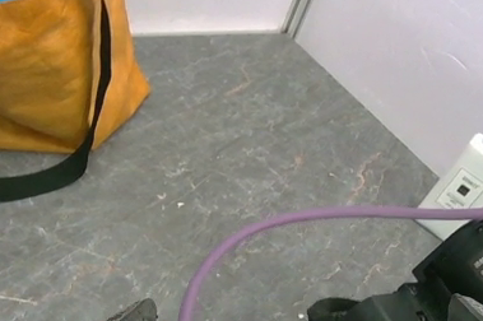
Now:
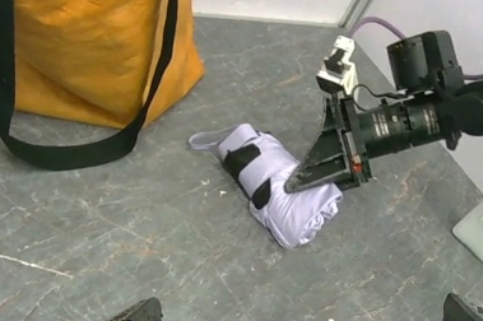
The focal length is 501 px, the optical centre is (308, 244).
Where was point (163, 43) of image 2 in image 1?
[101, 64]
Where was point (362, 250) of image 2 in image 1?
[325, 244]
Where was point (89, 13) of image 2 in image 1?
[21, 41]
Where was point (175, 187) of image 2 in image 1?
[132, 205]
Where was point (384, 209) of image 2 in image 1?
[343, 203]
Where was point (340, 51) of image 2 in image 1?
moved
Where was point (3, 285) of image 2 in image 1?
out of view
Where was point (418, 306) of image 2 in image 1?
[386, 292]
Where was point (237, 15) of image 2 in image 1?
[178, 32]
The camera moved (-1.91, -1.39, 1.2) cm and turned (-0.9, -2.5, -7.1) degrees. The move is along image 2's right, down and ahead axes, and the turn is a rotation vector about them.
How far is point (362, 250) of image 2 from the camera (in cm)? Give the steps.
In image 1: (325, 244)
Lens distortion: small
Corrected for the turn = (325, 244) rotated by (0.9, 2.5, 7.1) degrees = (347, 240)
Shift in x = 347 − 362 = -15 px
Pixels from centre = 347 − 308 = 39 px
Depth = (focal length × move right − pixels from centre × move ahead) ÷ shift = (501 × (-1.91) − 39 × 1.2) ÷ (-15) = (-956.91 − 46.8) ÷ (-15) = -1003.71 ÷ (-15) = 66.9 cm
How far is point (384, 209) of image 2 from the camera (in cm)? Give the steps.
In image 1: (343, 203)
Lens distortion: small
Corrected for the turn = (343, 203) rotated by (0.9, 2.5, 7.1) degrees = (370, 201)
Shift in x = 370 − 384 = -14 px
Pixels from centre = 370 − 308 = 62 px
Depth = (focal length × move right − pixels from centre × move ahead) ÷ shift = (501 × (-1.91) − 62 × 1.2) ÷ (-14) = (-956.91 − 74.4) ÷ (-14) = -1031.31 ÷ (-14) = 73.7 cm
